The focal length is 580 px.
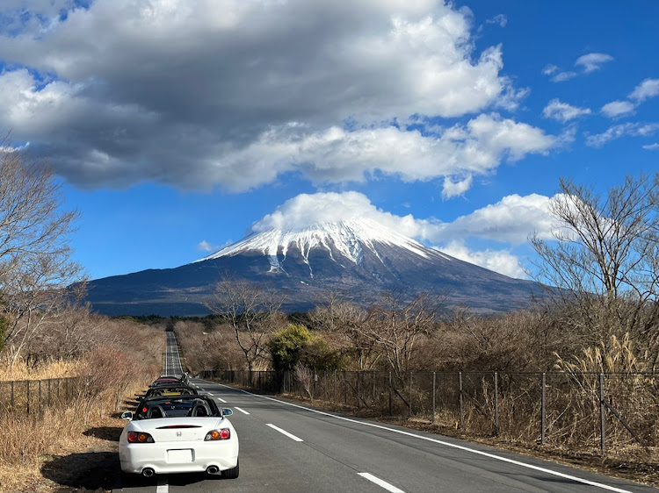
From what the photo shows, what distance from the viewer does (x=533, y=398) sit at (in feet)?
50.5

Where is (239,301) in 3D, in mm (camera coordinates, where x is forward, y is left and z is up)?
(63156, 9852, -6007)

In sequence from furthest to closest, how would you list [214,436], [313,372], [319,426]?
1. [313,372]
2. [319,426]
3. [214,436]

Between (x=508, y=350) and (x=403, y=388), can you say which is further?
(x=403, y=388)

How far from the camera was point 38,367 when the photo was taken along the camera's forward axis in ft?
69.2

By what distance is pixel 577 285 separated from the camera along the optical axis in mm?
19766

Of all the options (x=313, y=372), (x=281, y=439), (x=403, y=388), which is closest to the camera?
(x=281, y=439)

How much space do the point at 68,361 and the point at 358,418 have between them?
12424 mm

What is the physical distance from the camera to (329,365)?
3512 cm

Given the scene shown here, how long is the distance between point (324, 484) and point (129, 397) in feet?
85.3

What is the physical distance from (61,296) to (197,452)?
2694 centimetres

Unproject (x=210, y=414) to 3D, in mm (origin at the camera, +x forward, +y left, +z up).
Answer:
(9305, 1919, -2712)

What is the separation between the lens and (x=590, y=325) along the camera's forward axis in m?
16.3

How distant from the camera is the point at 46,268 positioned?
984 inches

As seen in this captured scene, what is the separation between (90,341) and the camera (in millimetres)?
35625

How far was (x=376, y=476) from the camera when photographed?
334 inches

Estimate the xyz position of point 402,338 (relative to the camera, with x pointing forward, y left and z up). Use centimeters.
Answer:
(2300, -292, -366)

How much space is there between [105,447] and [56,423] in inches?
48.0

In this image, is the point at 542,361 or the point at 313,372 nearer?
the point at 542,361

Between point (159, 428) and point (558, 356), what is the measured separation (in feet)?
34.6

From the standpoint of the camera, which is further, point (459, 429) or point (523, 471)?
point (459, 429)

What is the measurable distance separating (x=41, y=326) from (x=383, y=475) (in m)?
28.8

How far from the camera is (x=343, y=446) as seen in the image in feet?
39.4
